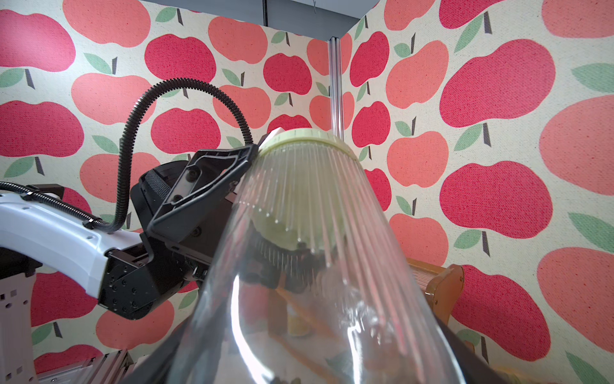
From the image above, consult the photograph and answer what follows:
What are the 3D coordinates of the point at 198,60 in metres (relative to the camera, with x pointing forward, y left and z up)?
(0.684, 0.351, 0.371)

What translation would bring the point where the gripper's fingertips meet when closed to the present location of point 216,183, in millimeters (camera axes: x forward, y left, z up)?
(38, 58, 52)

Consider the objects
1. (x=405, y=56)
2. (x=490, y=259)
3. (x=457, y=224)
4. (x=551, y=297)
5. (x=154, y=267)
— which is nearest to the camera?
(x=154, y=267)

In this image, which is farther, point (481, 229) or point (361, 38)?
point (361, 38)

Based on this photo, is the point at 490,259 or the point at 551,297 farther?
the point at 490,259

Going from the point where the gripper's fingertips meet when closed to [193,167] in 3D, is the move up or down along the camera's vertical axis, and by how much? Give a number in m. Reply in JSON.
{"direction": "up", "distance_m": 0.062}

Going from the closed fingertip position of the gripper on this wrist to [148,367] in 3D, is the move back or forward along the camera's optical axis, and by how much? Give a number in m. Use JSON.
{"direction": "back", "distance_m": 0.035}

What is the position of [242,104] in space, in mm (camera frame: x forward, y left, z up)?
(743, 228, 263)

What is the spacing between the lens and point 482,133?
17.32 inches

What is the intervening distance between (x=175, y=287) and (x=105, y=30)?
757 millimetres

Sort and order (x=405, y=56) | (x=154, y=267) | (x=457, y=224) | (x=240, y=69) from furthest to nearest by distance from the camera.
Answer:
(x=240, y=69), (x=405, y=56), (x=457, y=224), (x=154, y=267)

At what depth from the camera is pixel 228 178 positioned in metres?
0.128

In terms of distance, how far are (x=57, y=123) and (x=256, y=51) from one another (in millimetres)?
594

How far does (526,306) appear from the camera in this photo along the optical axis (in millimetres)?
382

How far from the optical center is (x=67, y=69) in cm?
56.6

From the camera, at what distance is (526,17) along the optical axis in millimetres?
375

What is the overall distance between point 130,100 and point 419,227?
2.880ft

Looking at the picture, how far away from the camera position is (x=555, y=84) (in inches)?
13.58

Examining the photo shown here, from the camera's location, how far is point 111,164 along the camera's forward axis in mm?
604

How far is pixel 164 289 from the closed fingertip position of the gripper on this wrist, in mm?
176

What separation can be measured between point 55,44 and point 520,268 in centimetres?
115.8

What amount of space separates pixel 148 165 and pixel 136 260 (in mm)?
535

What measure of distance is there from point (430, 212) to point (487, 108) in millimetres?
244

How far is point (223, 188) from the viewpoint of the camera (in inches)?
5.16

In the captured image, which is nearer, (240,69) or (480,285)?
(480,285)

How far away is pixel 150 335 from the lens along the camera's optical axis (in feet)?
2.125

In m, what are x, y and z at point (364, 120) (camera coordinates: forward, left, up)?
(0.765, -0.201, 0.217)
